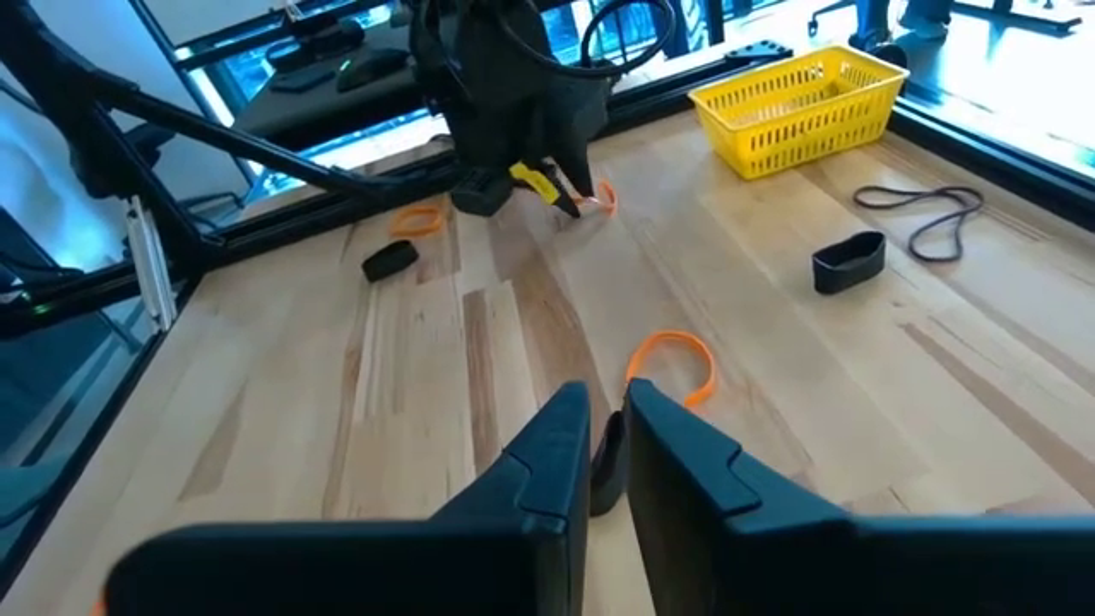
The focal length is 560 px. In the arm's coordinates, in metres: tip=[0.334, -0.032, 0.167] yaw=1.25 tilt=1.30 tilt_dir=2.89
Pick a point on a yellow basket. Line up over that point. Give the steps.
Yellow basket: at (811, 112)
Where the gripper would land: below the picture
Offset right in the picture ~ 0.174 m
Offset up in the picture ~ 0.380 m
Picture right, in the arm's axes = (cos(yaw), sin(yaw)) = (cos(1.25), sin(1.25)) = (0.315, 0.949)
Picture up, in the arm's axes = (-sin(yaw), cos(yaw)) = (-0.949, 0.315)
Move = offset right * picture right + offset up * picture up = 0.174 * (0.315, 0.949) + 0.380 * (-0.949, 0.315) = (-0.306, 0.285) m
Target = tip + move = (0.334, -0.032) + (-0.306, 0.285) = (0.028, 0.253) m
Length of the move = sqrt((-0.306)**2 + 0.285**2) = 0.418 m
Lined up to begin with (within 0.02 m)? 0.418 >= 0.02, so no
